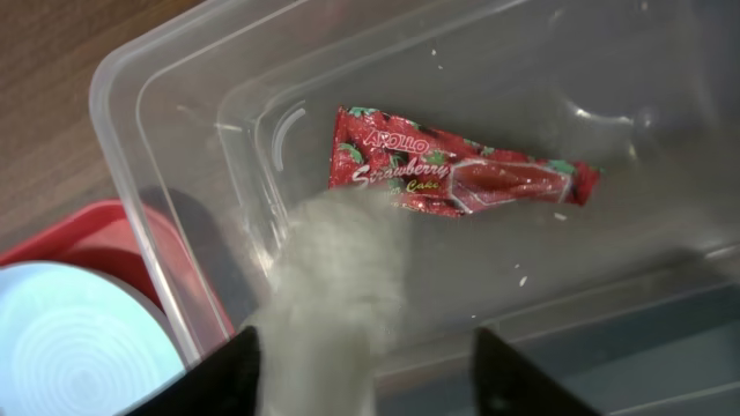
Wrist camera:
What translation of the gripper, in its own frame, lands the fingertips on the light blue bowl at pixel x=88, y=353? 18.9 centimeters left; 12.3 centimeters down; 11.4 centimeters forward
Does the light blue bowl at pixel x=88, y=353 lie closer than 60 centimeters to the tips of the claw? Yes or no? yes
